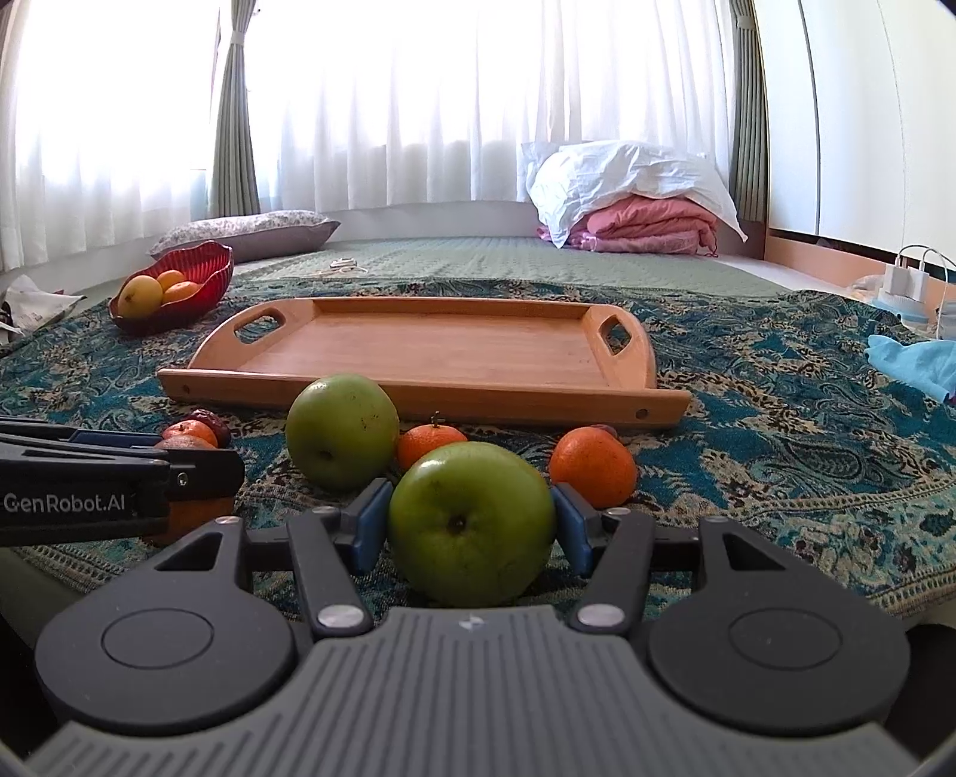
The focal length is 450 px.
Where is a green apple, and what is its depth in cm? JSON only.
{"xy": [471, 523], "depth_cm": 11.3}
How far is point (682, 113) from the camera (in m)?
1.50
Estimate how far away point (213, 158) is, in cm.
148.2
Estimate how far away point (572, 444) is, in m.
0.20
